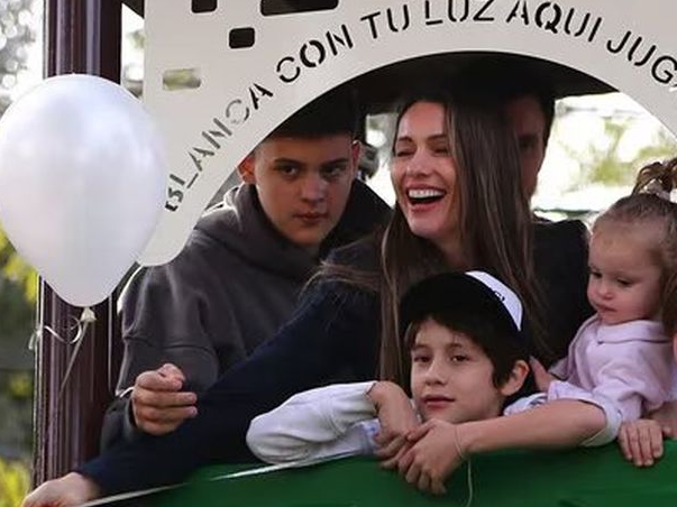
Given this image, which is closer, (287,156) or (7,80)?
(287,156)

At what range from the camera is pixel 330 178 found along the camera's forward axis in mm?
4502

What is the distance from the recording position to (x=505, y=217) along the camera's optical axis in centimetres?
387

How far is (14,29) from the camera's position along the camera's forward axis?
2693 cm

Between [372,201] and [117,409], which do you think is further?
[372,201]

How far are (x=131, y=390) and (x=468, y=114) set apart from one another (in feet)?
2.31

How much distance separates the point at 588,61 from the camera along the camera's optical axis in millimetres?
3737

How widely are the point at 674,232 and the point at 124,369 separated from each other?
1076 mm

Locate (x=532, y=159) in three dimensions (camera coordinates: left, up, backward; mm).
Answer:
(-343, 166, -4221)

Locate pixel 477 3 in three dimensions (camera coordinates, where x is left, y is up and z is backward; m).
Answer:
(-0.22, 0.40, -3.84)

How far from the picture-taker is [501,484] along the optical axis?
11.4 ft

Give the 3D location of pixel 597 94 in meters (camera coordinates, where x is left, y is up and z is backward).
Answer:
(-0.61, 0.38, -5.64)

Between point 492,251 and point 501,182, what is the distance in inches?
4.6

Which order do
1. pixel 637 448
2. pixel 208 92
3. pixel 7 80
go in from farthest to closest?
1. pixel 7 80
2. pixel 208 92
3. pixel 637 448

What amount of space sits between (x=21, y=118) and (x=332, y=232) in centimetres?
109

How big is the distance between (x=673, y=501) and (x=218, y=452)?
748mm

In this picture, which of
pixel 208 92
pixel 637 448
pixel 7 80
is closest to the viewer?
pixel 637 448

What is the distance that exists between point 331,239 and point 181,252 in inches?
14.2

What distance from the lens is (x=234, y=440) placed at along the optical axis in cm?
372

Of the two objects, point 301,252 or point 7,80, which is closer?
point 301,252

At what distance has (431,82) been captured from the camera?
185 inches

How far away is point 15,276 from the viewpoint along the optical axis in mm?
11412

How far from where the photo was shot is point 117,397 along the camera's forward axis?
3993mm
